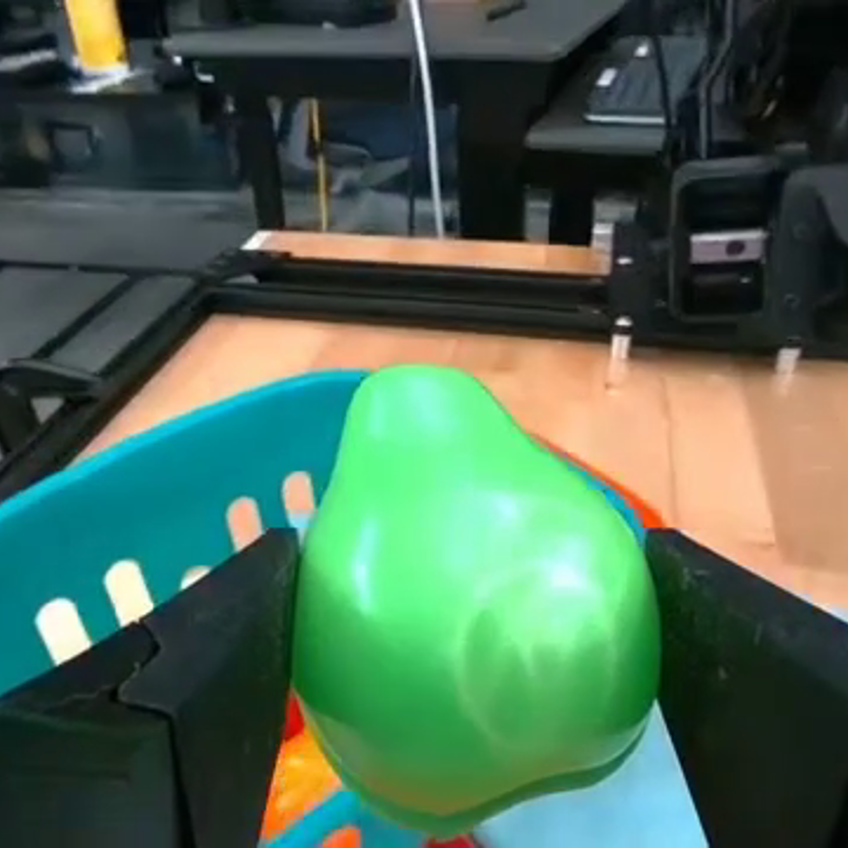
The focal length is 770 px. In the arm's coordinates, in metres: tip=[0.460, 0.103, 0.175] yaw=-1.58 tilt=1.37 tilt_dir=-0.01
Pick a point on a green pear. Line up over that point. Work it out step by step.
Green pear: pixel (479, 620)
Spot straight below the gripper: (475, 566)
Offset right in the image ≈ -0.002 m
Offset up in the image ≈ -0.022 m
Image right, in the arm's axes = (cos(yaw), sin(yaw)) = (cos(-1.58), sin(-1.58)) = (-0.009, -1.000)
Image up, in the arm's axes = (-sin(yaw), cos(yaw)) = (1.000, -0.009)
Move = offset right · image right + offset up · image up = -0.002 · (-0.009, -1.000) + (-0.022) · (1.000, -0.009) = (-0.022, 0.002) m
Target = tip + move = (0.460, 0.103) + (-0.022, 0.002) = (0.438, 0.105) m
Distance to move = √((-0.022)² + 0.002²) = 0.022 m
Lined up before the move (within 0.02 m)? 0.022 ≥ 0.02, so no
